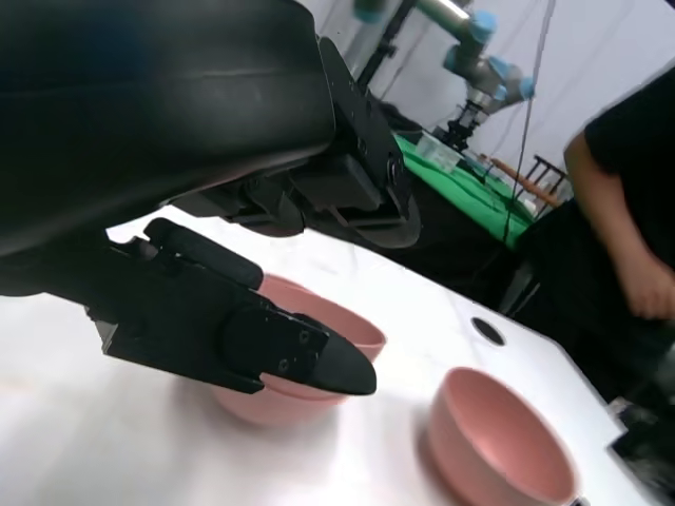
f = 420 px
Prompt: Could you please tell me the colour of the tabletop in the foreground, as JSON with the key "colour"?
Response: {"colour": "white"}

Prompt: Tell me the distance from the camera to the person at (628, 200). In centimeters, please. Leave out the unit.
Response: 79.5

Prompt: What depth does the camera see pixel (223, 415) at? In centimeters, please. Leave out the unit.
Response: 26.8

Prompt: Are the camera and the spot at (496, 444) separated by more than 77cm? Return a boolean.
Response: False

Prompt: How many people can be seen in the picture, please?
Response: Just one person

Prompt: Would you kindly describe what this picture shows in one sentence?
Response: A black robotic gripper reaches over pink bowl-like containers on a table, with a partly visible person in dark clothing on the right and a robot arm beside a green-covered surface in the background.

